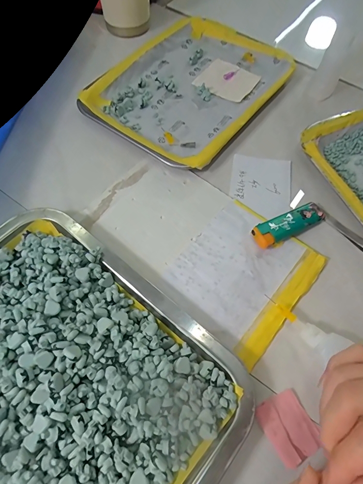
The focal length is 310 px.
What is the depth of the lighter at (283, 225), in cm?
29.8
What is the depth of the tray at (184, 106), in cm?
39.3
